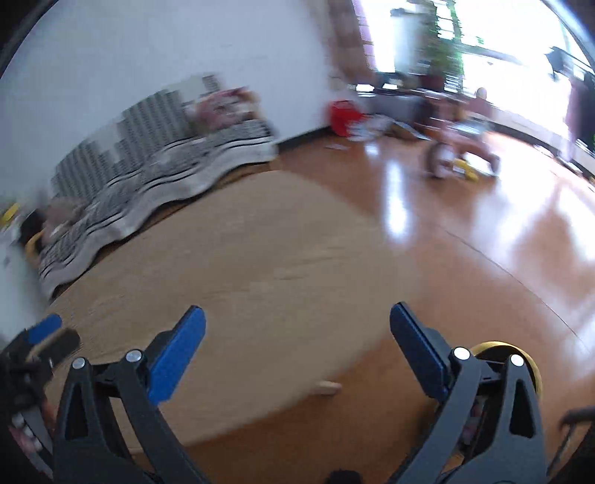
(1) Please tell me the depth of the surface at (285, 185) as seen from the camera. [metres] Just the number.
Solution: 0.502
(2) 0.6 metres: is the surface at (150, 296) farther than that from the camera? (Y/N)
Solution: N.
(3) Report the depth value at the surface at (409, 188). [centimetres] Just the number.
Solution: 116.7
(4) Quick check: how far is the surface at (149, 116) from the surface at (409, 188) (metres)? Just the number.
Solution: 1.731
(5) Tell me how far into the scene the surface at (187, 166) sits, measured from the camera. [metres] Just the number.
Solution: 0.942
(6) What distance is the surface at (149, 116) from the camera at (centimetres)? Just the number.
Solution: 111.9
